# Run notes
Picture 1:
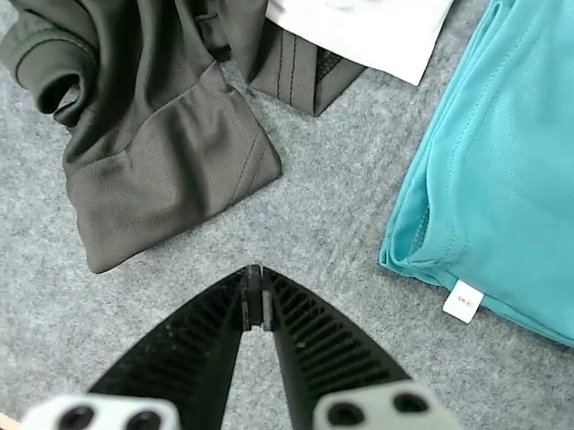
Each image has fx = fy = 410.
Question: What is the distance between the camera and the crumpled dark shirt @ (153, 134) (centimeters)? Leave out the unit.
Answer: 17.9

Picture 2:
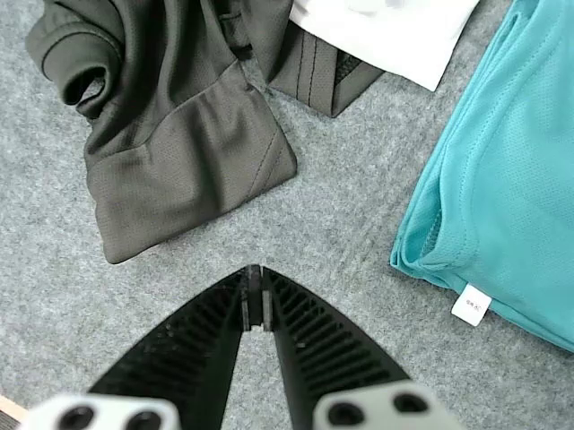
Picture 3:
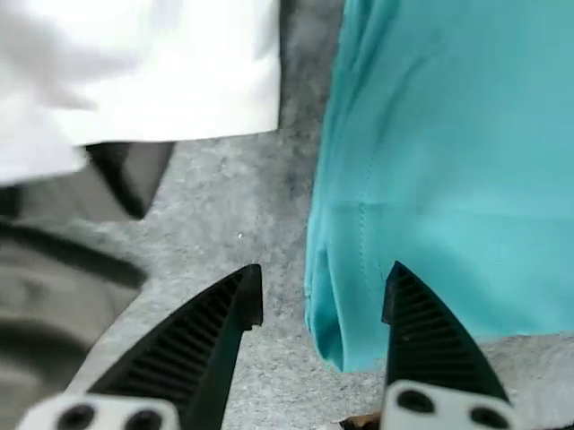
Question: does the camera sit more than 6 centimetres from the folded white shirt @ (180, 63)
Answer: Yep.

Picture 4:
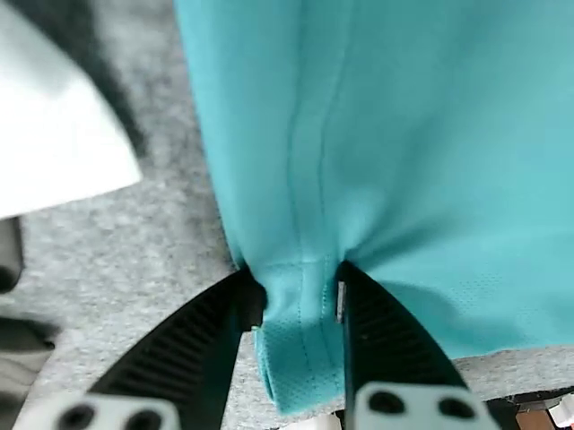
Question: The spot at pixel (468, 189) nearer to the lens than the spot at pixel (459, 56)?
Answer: Nope.

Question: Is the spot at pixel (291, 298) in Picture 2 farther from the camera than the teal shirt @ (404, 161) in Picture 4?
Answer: Yep.

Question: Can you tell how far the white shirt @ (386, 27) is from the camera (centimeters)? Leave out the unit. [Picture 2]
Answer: 18.6

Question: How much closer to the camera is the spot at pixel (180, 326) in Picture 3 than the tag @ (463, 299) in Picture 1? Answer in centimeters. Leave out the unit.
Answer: 8.5

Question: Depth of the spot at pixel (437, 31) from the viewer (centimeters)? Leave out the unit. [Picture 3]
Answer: 10.1

